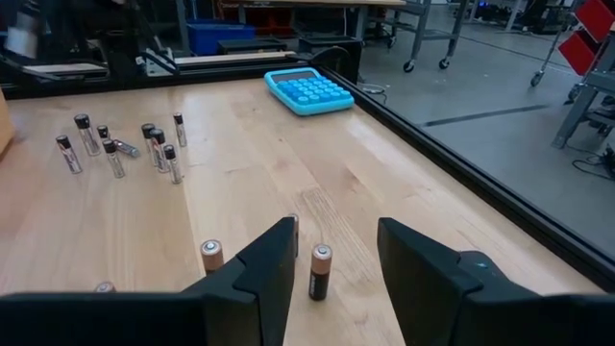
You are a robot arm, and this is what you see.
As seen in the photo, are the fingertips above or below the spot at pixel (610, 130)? below
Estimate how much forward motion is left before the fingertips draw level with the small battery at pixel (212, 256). 76 millimetres
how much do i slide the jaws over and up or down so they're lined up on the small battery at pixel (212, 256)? left: 73 millimetres, down: 66 millimetres
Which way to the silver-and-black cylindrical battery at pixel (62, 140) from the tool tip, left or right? left
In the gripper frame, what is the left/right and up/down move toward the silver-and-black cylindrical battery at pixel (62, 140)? left: 267 millimetres, down: 25 millimetres
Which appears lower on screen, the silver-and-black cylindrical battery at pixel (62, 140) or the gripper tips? the gripper tips
